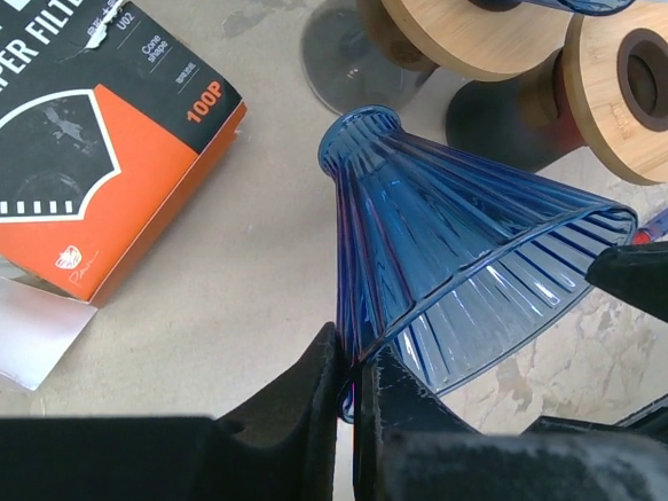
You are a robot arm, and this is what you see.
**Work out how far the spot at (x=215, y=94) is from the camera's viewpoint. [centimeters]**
Around 26.0 centimeters

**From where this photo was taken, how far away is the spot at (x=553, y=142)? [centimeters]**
Around 31.5 centimeters

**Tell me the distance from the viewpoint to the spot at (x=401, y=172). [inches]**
Around 5.9 inches

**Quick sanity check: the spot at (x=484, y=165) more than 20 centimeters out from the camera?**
No

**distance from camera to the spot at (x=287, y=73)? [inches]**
Around 13.2 inches

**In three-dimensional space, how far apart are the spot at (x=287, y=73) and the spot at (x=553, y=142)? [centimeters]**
Around 18.5 centimeters

